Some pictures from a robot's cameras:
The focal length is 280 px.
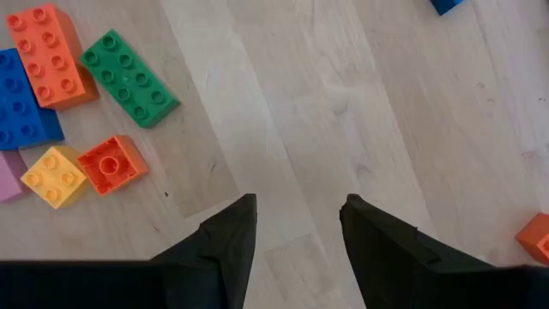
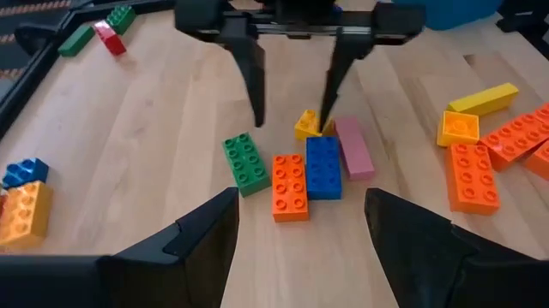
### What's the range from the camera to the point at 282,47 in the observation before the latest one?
Approx. 21.8 centimeters

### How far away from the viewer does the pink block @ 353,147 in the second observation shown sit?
Approx. 28.5 centimeters

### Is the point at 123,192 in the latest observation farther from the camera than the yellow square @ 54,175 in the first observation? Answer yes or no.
Yes

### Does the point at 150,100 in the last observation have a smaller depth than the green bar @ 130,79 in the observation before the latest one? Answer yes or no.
No

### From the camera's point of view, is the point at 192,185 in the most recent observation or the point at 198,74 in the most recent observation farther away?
The point at 198,74 in the most recent observation

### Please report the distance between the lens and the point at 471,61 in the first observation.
Approx. 23.0 centimeters

